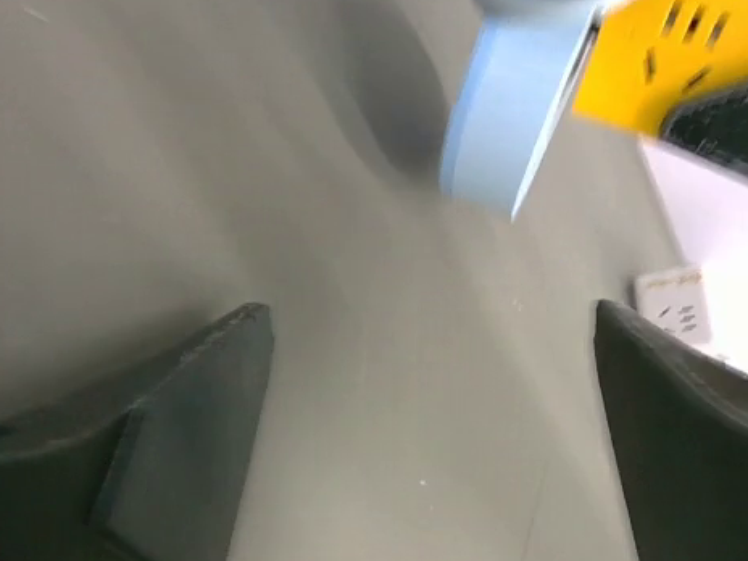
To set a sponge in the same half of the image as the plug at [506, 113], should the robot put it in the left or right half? Right.
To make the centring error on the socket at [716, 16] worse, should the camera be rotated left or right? Left.
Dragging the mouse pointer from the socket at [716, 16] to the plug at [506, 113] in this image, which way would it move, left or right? Left.
